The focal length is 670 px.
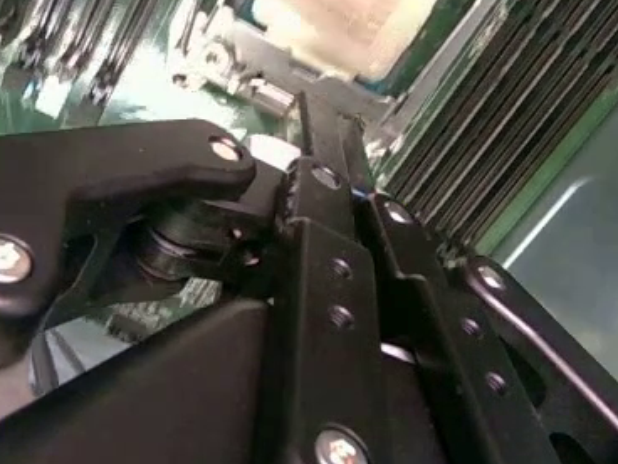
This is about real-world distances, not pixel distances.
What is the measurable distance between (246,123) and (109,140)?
102 mm

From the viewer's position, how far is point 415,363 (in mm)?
100

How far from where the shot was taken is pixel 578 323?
19.1 centimetres

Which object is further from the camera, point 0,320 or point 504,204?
point 504,204

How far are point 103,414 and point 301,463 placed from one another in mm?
20

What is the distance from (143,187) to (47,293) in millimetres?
29

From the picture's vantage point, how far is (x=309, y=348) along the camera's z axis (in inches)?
3.13

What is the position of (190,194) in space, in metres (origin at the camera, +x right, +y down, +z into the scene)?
(-0.019, -0.006, 0.107)

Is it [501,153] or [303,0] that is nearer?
[303,0]

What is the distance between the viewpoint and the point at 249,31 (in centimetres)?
17.8

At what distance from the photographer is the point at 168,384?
2.92 inches

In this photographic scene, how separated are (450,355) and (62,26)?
0.141m

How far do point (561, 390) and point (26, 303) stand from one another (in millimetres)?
84

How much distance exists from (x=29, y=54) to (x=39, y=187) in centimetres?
10.5

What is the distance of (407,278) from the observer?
110 mm

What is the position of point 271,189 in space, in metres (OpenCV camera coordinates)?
(-0.007, -0.008, 0.127)

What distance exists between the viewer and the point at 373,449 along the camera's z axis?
7.1 centimetres

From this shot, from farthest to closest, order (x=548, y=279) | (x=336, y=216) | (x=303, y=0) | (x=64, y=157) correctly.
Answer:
(x=548, y=279)
(x=303, y=0)
(x=336, y=216)
(x=64, y=157)

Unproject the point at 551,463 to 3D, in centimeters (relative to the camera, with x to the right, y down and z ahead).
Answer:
(2.9, 2.7, 8.3)

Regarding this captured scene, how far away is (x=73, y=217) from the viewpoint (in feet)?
0.285

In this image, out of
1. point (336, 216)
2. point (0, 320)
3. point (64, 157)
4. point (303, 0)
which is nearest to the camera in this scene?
point (0, 320)

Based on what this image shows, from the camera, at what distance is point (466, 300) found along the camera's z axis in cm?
10.9
